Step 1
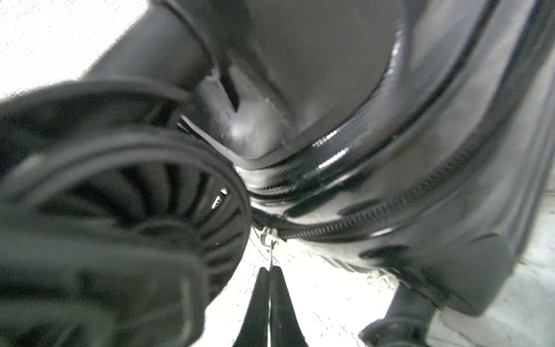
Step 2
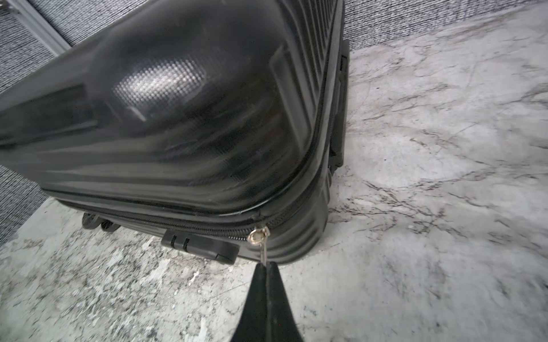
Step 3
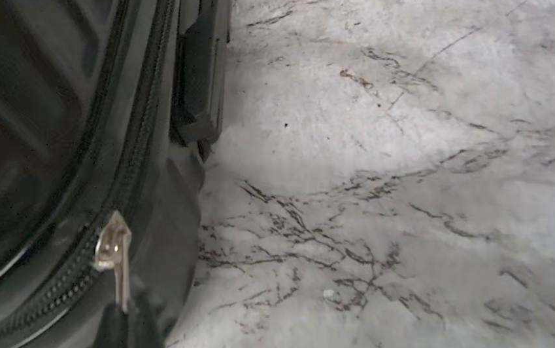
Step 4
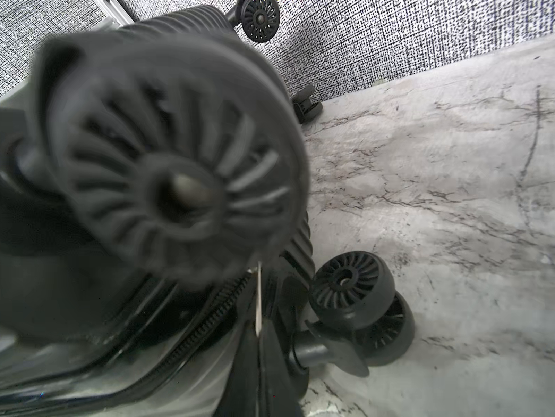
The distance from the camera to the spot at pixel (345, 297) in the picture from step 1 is 16.6 cm.
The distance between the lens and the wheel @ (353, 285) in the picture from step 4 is 13.5 cm.
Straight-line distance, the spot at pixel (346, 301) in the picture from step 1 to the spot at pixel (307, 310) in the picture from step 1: 4.1 cm.
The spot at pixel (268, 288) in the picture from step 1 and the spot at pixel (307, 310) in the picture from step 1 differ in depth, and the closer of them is the spot at pixel (268, 288) in the picture from step 1.
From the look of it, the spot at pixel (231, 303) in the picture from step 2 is 21.2 cm from the camera.
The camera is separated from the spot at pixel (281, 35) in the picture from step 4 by 41.8 cm.
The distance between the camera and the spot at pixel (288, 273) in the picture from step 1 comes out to 22.6 cm.
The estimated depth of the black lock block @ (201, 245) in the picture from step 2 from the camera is 13.2 cm.
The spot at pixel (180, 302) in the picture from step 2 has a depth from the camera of 23.4 cm.
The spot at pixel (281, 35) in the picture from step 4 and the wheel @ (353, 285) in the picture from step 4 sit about 43.7 cm from each other.
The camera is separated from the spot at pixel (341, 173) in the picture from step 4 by 28.7 cm.
